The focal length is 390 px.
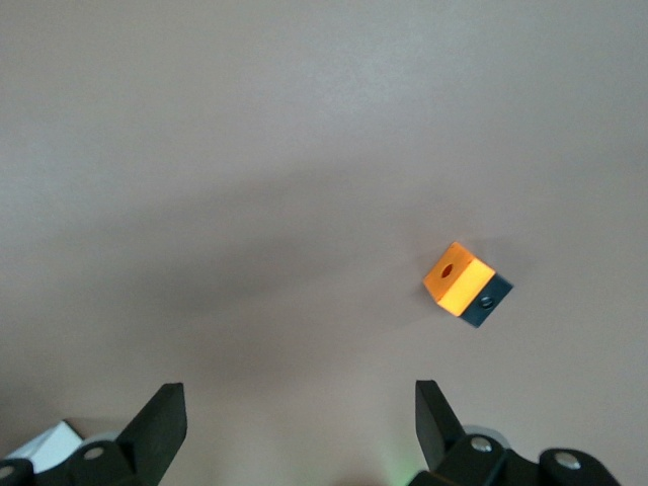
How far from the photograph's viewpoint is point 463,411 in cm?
61.5

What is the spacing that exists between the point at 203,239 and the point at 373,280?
0.238m

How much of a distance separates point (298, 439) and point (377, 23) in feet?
1.988

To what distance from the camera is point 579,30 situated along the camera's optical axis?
457 mm

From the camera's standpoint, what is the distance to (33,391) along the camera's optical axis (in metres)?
0.588

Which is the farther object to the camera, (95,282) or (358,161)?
(95,282)

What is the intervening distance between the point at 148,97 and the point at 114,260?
0.221 meters

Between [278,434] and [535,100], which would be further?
[278,434]

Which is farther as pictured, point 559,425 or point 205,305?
point 559,425

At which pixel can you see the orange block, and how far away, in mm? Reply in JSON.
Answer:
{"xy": [466, 285], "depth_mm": 475}

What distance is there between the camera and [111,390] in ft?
1.936

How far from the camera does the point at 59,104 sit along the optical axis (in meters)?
0.471

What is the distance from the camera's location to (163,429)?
0.427 ft

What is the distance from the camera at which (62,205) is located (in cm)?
50.7

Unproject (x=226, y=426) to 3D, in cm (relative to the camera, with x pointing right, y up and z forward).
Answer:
(-15.8, -28.8, 61.5)

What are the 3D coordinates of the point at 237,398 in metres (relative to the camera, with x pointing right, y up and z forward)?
(-0.137, -0.236, 0.600)

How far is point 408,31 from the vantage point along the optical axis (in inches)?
17.89

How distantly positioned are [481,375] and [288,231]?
368mm
